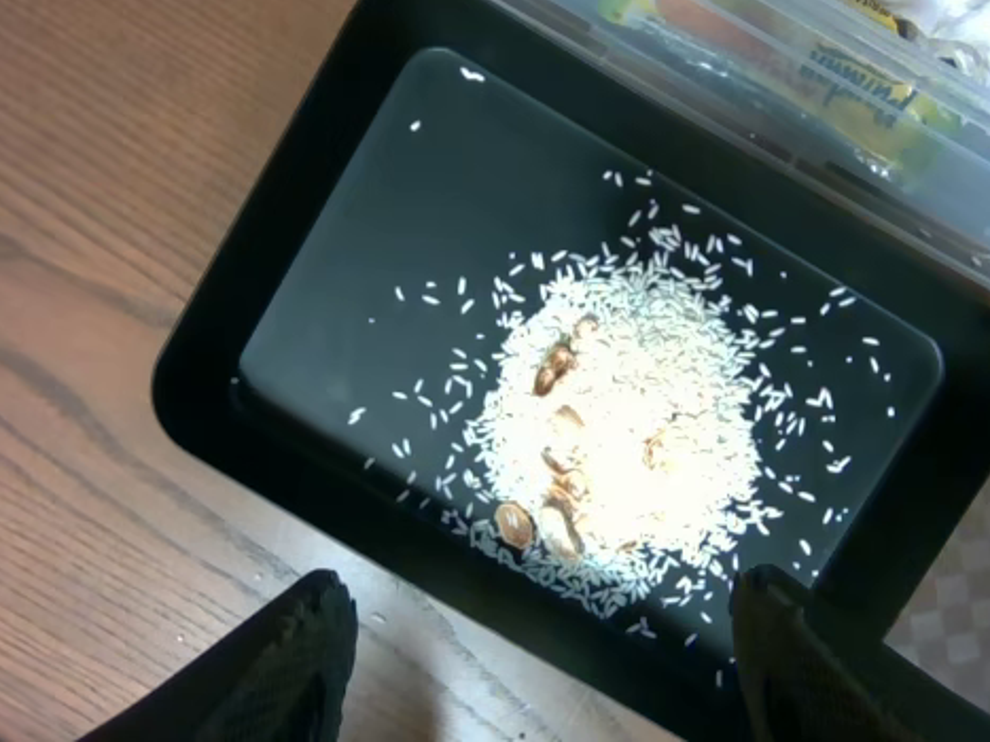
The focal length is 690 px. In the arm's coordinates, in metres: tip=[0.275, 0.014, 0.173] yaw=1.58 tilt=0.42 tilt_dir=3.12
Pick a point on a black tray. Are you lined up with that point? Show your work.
Black tray: pixel (278, 357)
Spot straight below the gripper: (527, 430)
Offset right in the image ~ -0.100 m
Offset up in the image ~ 0.028 m
Image right, in the arm's axes = (cos(yaw), sin(yaw)) = (cos(1.58), sin(1.58)) = (-0.009, 1.000)
Image up, in the arm's axes = (-sin(yaw), cos(yaw)) = (-1.000, -0.009)
Move = offset right * image right + offset up * image up = -0.100 * (-0.009, 1.000) + 0.028 * (-1.000, -0.009) = (-0.027, -0.100) m
Goal = tip + move = (0.275, 0.014) + (-0.027, -0.100) = (0.248, -0.086) m
Length of the move = sqrt((-0.027)**2 + (-0.100)**2) = 0.104 m
Lined up (within 0.02 m)? 0.104 >= 0.02, so no
